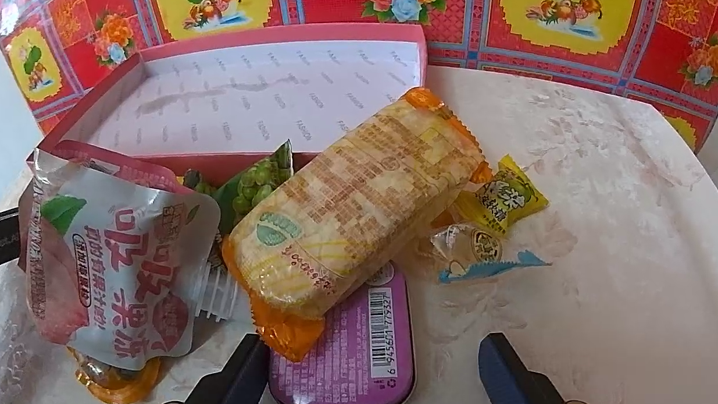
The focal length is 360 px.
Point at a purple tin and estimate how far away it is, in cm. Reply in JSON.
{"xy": [353, 361], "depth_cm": 10.4}
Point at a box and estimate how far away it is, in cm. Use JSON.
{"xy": [283, 32], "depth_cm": 25.6}
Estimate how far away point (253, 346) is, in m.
0.101
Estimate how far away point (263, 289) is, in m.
0.099
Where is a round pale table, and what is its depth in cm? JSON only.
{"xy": [638, 320], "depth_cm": 12.1}
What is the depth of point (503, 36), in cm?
24.1
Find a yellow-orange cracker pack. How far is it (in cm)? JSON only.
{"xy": [353, 215], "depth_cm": 10.5}
